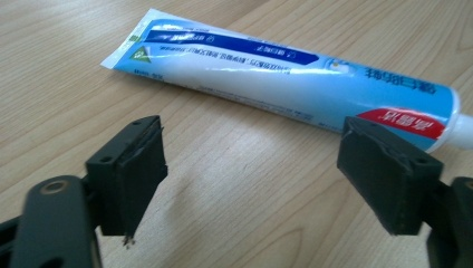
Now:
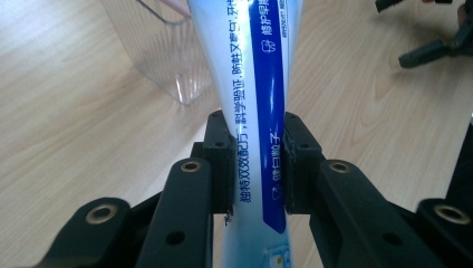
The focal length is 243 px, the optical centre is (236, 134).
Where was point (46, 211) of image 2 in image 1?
[61, 63]
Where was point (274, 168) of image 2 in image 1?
moved
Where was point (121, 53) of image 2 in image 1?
out of view
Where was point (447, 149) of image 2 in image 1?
out of view
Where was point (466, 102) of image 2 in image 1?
out of view
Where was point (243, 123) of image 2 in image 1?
moved
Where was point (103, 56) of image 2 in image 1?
out of view
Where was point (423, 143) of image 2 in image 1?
out of view
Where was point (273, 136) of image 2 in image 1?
moved
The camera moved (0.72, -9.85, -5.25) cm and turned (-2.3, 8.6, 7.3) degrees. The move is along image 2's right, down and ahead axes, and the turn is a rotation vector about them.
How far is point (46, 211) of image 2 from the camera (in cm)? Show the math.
In image 1: (61, 63)
Lens distortion: small
With the camera's turn undone = (61, 63) rotated by (2.3, -8.6, -7.3) degrees = (-14, 71)
Shift in y = 71 − 211 = -140 px
Pixels from centre = 71 − 134 = -63 px
Depth = (focal length × move down − pixels from centre × move ahead) / shift = (243 × (-9.85) − (-63) × (-5.25)) / (-140) = (-2393.55 − 330.75) / (-140) = -2724.3 / (-140) = 19.5 cm
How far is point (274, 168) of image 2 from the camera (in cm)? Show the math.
In image 1: it moved, so can't triangulate
Estimated depth ≈ 8.9 cm
